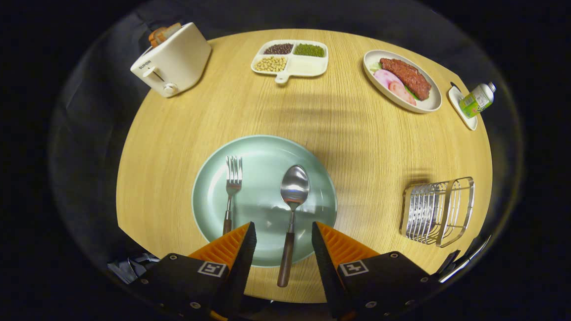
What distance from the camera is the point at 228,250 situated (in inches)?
3.63

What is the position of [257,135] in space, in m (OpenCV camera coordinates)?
(-0.040, -0.041, 0.228)

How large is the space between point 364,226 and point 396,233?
69 millimetres

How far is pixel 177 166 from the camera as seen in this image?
0.28 metres

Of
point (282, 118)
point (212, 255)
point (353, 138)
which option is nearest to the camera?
point (212, 255)

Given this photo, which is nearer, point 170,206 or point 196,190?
point 196,190

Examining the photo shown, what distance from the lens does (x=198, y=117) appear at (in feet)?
0.98

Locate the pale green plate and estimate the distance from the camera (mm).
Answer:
(310, 173), 225 mm

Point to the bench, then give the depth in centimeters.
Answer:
(349, 123), 25.4 centimeters

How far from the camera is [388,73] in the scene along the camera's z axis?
0.25 meters

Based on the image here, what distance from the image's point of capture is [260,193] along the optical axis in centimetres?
23.6

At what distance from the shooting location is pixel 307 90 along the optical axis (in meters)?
0.28

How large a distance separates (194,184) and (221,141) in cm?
10.1

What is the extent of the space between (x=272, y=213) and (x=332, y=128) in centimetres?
18.2

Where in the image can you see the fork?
(232, 193)

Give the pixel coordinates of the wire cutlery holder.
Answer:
(438,211)

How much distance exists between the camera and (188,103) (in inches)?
12.47

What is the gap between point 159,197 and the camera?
26.4cm

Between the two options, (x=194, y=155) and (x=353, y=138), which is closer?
(x=353, y=138)

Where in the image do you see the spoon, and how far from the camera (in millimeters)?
[290, 217], 216 millimeters

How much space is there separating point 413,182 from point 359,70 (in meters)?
0.29

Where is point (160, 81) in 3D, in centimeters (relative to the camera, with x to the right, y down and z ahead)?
(-29.5, -21.2, 24.8)
